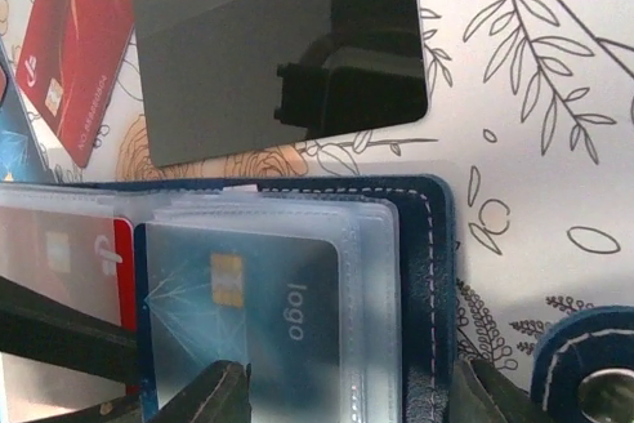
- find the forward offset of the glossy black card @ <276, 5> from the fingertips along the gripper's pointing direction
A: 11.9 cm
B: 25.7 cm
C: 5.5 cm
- C
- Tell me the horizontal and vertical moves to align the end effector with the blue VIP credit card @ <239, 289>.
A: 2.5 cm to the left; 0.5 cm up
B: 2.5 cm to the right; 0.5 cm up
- A
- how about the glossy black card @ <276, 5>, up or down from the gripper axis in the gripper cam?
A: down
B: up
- B
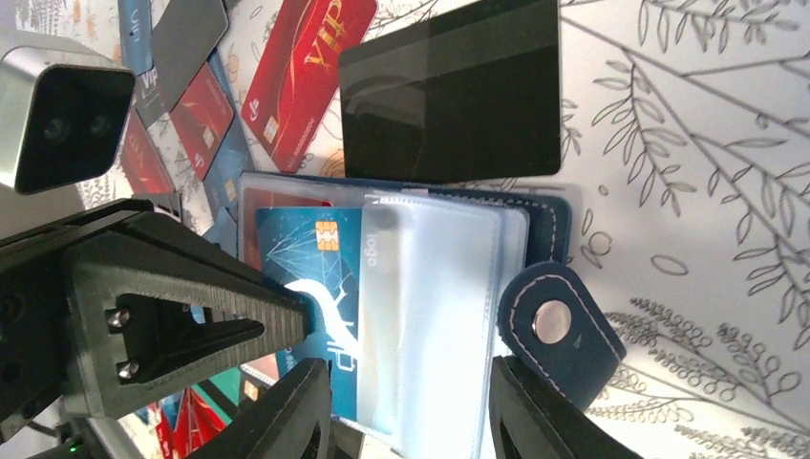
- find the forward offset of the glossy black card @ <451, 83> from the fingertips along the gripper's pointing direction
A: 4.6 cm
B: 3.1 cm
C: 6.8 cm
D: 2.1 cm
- C
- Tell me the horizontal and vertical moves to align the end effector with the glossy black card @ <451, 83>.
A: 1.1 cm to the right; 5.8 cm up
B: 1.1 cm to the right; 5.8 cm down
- A
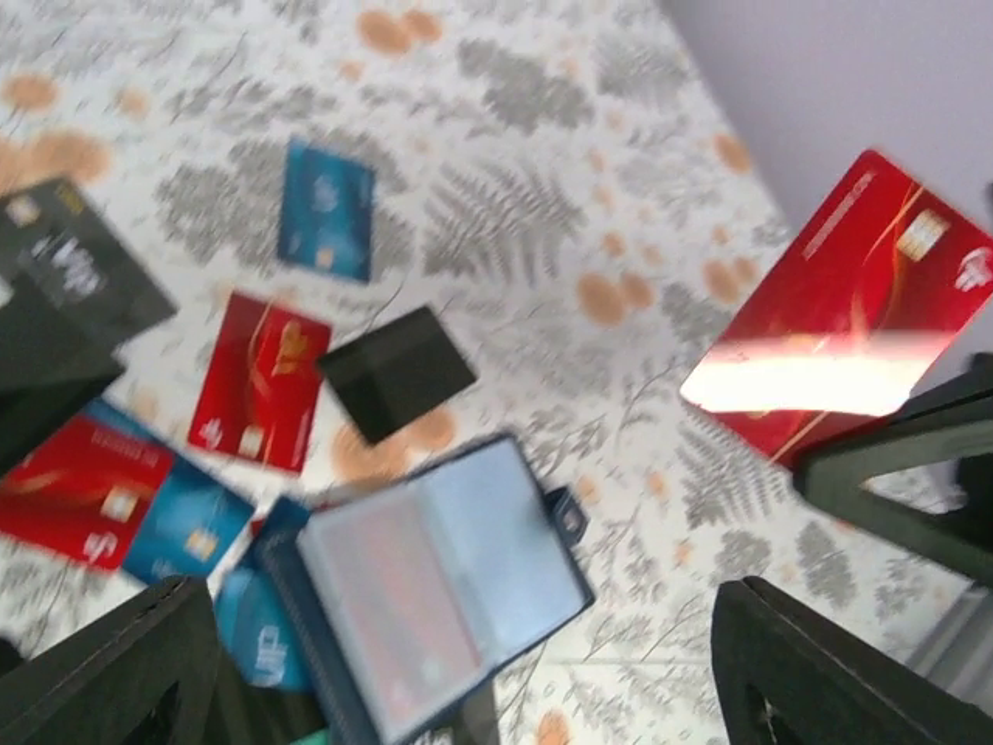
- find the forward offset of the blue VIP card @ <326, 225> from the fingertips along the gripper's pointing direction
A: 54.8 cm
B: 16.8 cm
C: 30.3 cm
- C
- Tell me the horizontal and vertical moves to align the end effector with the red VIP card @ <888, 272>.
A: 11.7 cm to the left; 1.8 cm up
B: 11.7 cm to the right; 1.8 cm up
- B
